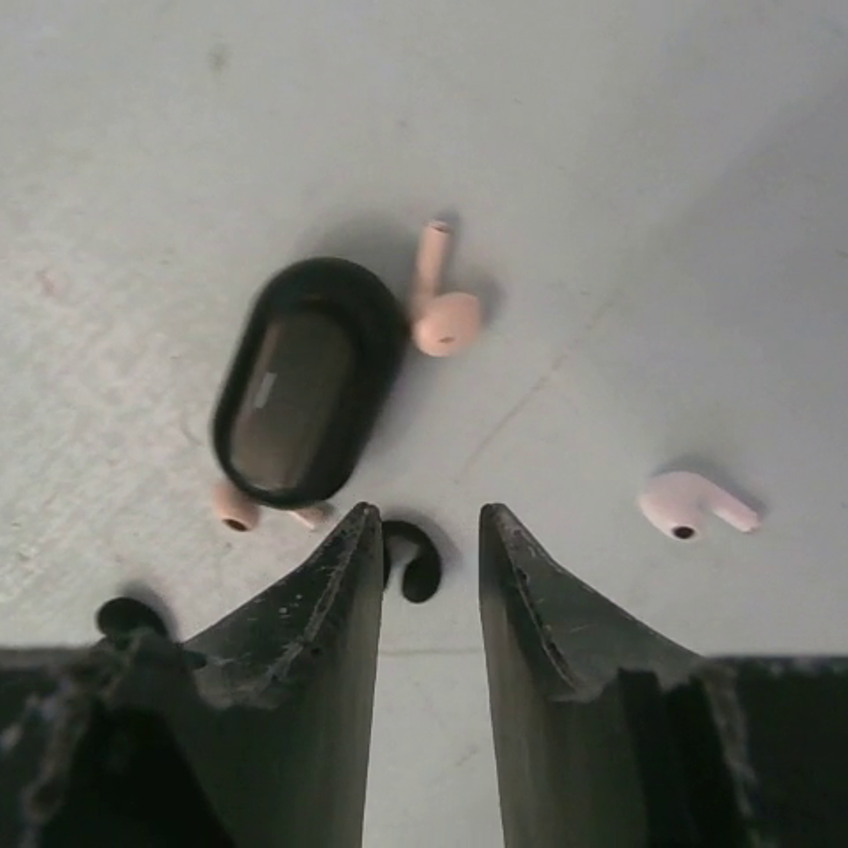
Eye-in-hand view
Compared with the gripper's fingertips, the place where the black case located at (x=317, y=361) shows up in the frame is higher.
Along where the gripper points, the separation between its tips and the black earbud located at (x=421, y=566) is 22 millimeters.
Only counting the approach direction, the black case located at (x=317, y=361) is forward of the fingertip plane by 43 millimeters.
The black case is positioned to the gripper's left.
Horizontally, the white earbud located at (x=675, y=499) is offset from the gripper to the right.
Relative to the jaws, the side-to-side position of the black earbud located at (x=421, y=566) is 2 millimeters to the left.
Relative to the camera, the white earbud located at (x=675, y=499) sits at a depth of 193 millimeters.
